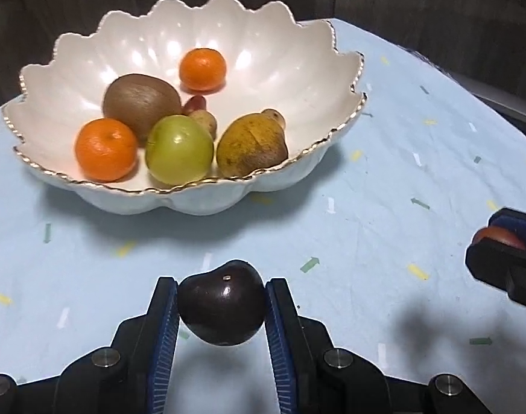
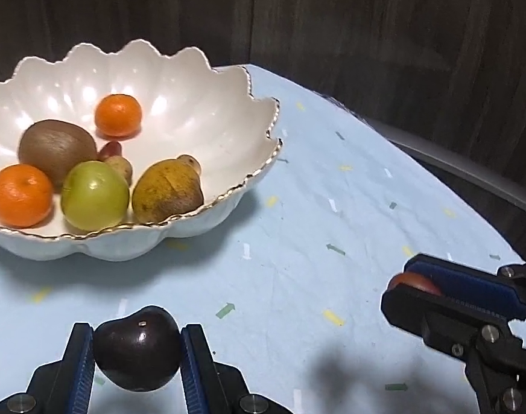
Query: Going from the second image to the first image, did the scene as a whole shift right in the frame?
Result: yes
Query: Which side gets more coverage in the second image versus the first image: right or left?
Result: right
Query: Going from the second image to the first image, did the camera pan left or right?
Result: left
